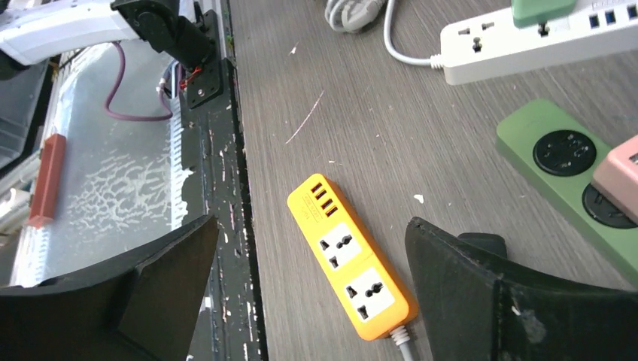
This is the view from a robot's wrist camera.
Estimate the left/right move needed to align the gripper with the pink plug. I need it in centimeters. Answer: Right: 17.8 centimetres.
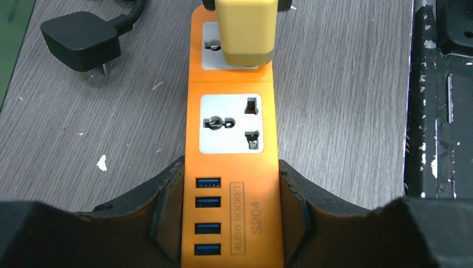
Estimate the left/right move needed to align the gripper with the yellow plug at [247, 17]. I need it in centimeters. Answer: Right: 0.7 centimetres.
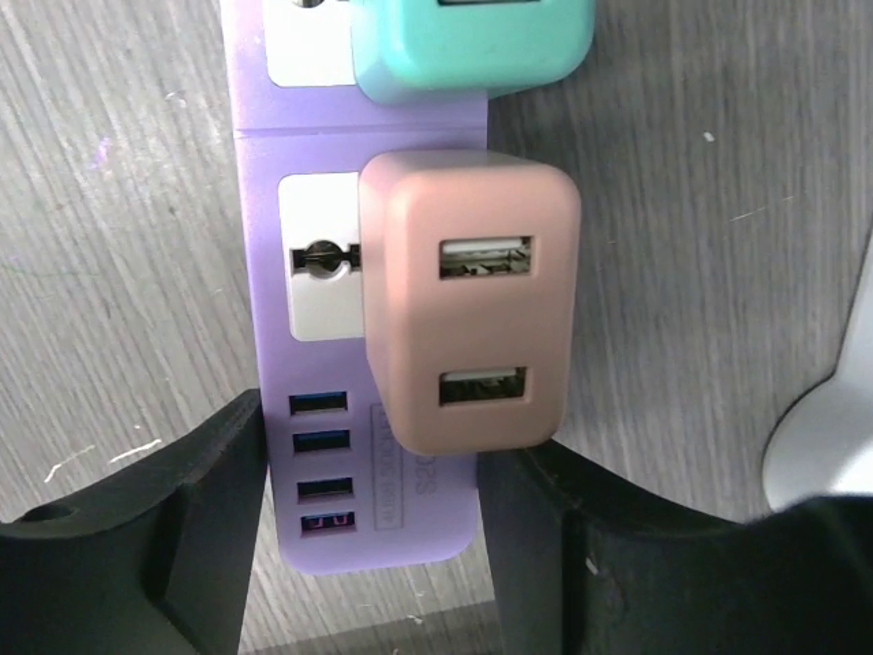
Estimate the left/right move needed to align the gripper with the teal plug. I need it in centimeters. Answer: Right: 0.9 centimetres.
